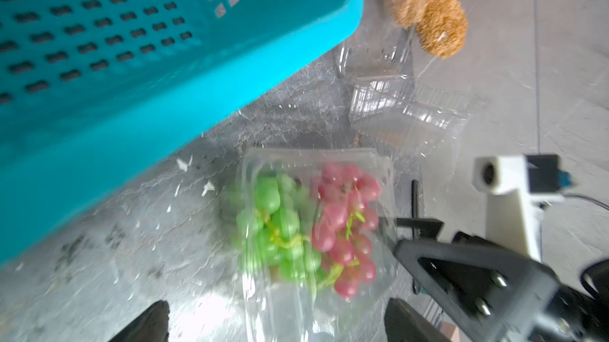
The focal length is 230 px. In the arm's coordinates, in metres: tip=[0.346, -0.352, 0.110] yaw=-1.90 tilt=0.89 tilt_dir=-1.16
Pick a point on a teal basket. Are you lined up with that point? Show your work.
Teal basket: pixel (91, 78)
Going straight down, the gripper lands at: (190, 270)
Offset right in the image ≈ -0.060 m
Offset up in the image ≈ 0.108 m
Image right, in the arm's axes = (cos(yaw), sin(yaw)) = (cos(-1.90), sin(-1.90)) = (-0.323, -0.946)
Image up, in the arm's axes = (-sin(yaw), cos(yaw)) = (0.946, -0.323)
Move = offset right * image right + offset up * image up = -0.060 * (-0.323, -0.946) + 0.108 * (0.946, -0.323) = (0.122, 0.022) m
Goal = tip + move = (0.346, -0.352) + (0.122, 0.022) = (0.468, -0.330) m
Length of the move = sqrt(0.122^2 + 0.022^2) = 0.124 m
Lined up (within 0.02 m)? 0.124 >= 0.02, so no
